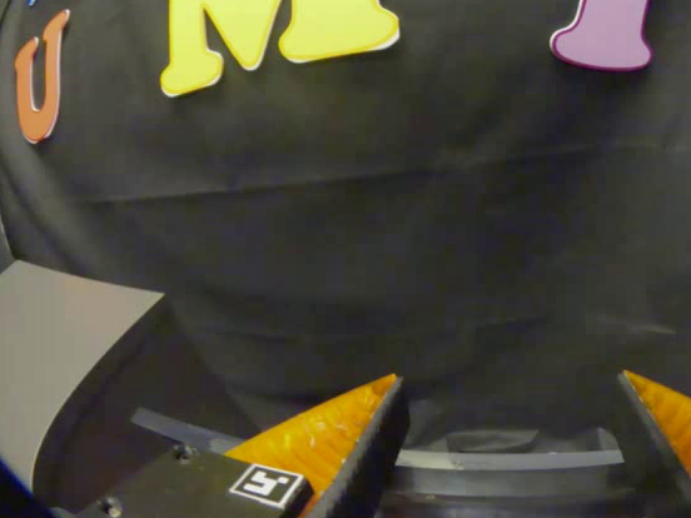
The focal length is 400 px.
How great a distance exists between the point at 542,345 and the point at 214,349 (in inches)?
25.82

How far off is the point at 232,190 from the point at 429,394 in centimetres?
54.3

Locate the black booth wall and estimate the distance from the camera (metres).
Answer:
(481, 249), 0.539 metres

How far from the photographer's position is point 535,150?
0.440m

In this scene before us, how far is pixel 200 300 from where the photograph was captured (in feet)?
2.423

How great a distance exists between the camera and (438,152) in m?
0.474

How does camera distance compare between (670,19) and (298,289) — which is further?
(298,289)

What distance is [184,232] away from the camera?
2.135ft

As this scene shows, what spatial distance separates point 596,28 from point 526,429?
0.826m

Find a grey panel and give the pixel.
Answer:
[43,348]

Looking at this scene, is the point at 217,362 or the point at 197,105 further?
the point at 217,362

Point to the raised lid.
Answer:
(506, 459)

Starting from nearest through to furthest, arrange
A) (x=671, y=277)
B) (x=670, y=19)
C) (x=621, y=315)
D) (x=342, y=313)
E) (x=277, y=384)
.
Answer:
(x=670, y=19) < (x=671, y=277) < (x=621, y=315) < (x=342, y=313) < (x=277, y=384)

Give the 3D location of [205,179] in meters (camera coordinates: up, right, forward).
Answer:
(0.126, -0.225, 0.580)

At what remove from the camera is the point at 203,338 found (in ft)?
2.645

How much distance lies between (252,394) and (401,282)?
1.756 ft

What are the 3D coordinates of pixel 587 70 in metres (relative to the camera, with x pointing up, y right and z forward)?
(0.260, 0.264, 0.361)

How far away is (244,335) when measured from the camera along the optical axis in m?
0.764

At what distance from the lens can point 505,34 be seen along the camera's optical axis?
36.4 centimetres

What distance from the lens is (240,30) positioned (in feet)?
1.406
